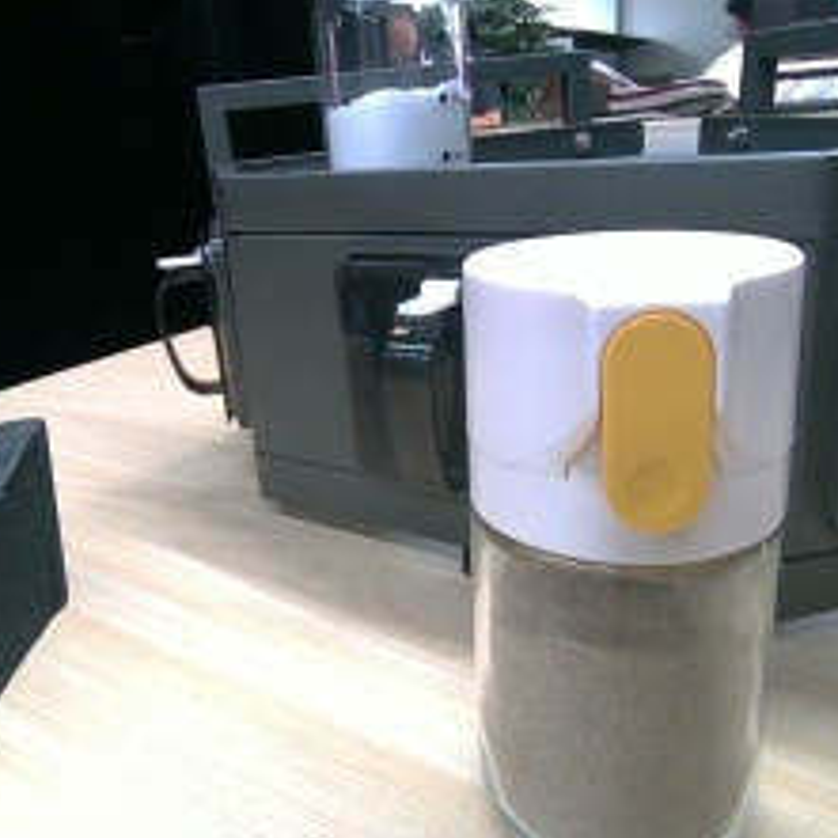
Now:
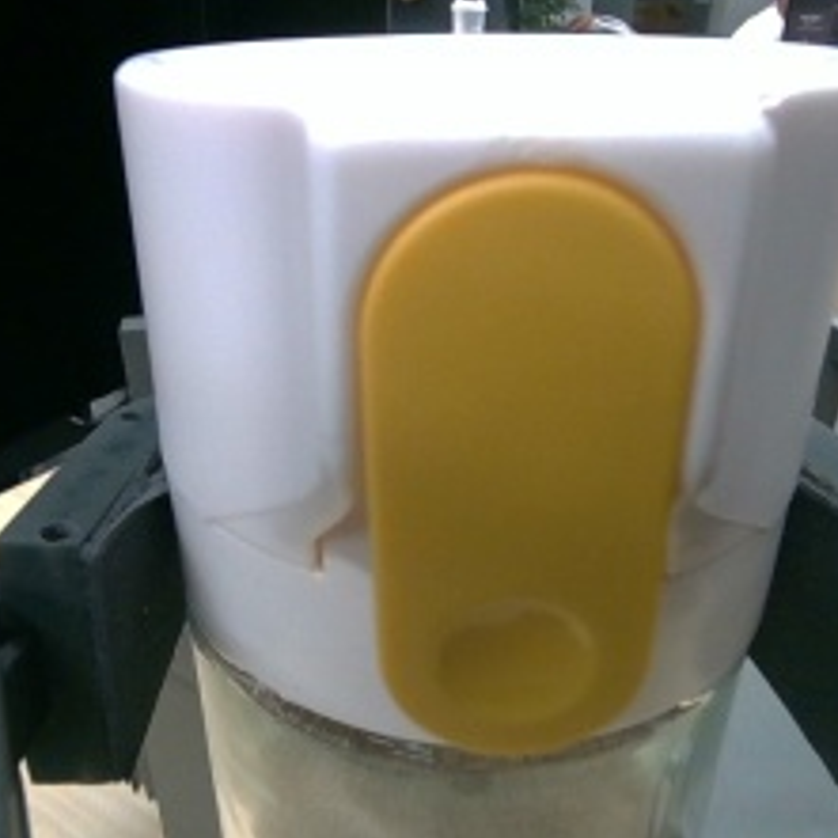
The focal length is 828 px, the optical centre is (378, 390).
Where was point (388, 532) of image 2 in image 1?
moved
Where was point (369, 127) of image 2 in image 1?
moved
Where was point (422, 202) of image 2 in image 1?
moved
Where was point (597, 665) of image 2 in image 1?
moved
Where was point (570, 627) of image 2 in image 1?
moved
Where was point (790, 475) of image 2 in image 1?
on the gripper
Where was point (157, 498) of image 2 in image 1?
on the gripper
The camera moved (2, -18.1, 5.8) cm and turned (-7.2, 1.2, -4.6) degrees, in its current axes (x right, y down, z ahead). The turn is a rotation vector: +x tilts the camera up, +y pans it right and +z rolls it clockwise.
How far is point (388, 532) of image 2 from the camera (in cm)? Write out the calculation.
Same point in image 1: it moved, so can't triangulate
Depth by eye ~ 6.1 cm
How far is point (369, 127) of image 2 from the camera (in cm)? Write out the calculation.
Same point in image 1: it moved, so can't triangulate
Depth by eye ~ 5.1 cm
